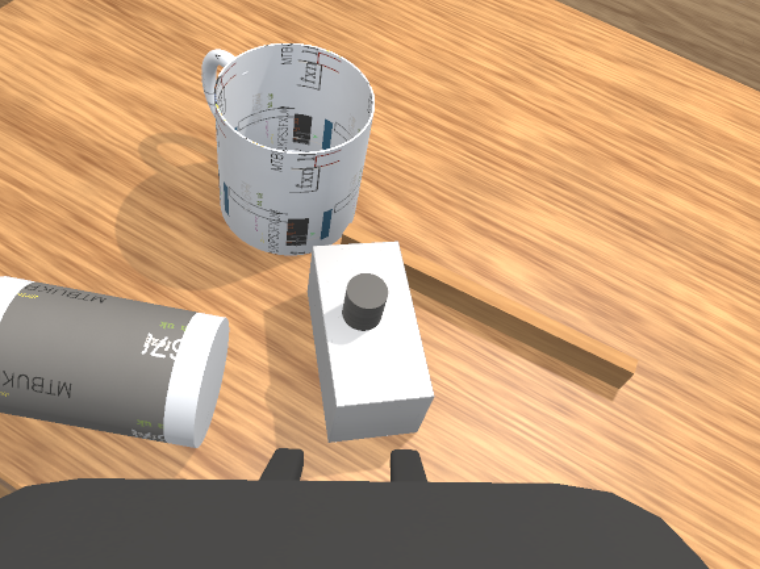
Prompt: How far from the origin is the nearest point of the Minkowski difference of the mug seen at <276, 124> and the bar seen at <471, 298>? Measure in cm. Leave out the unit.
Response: 0.5

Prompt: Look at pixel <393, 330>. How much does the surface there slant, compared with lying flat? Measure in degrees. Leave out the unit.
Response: 0

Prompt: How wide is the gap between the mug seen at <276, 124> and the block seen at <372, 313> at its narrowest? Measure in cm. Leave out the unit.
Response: 2.9

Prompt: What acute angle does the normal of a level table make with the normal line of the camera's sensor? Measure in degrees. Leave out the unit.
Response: 34

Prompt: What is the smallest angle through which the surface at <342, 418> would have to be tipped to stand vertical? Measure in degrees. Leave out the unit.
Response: 0

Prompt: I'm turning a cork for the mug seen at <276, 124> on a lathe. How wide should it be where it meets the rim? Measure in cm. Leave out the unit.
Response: 9.3

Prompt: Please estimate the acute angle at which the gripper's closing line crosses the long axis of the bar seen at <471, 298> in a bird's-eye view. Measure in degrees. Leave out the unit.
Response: 25

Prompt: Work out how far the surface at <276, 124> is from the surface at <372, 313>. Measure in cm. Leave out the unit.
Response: 18.9

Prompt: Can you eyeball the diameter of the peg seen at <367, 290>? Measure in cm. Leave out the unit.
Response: 2.3

